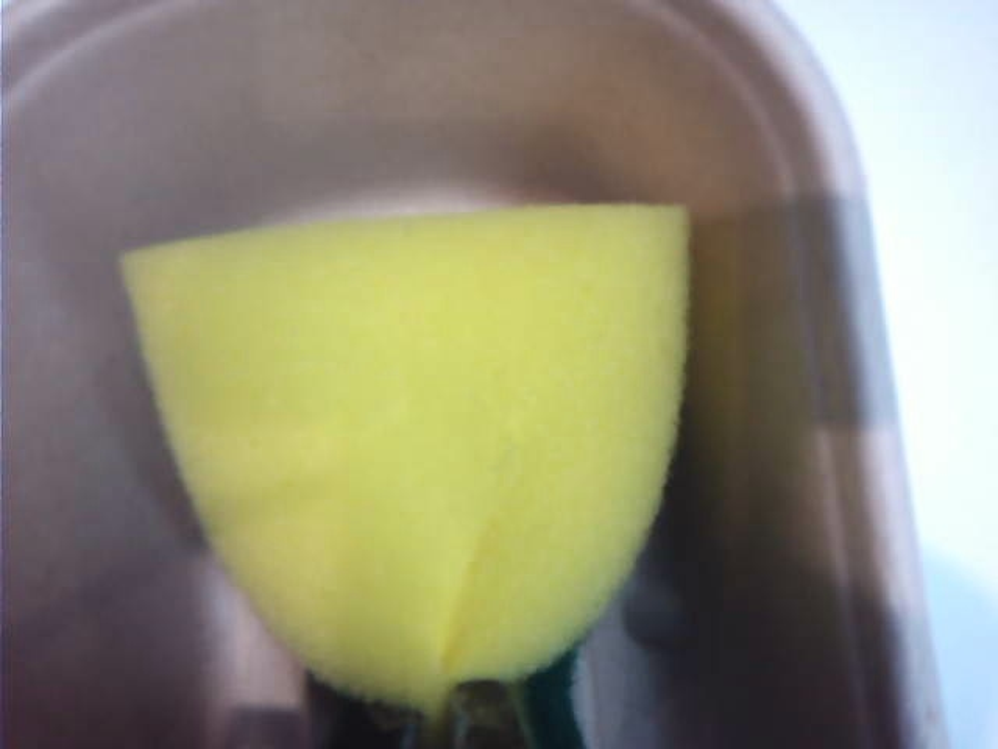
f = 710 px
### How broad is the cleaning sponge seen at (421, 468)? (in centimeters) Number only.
6

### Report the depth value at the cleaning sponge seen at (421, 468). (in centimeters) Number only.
8

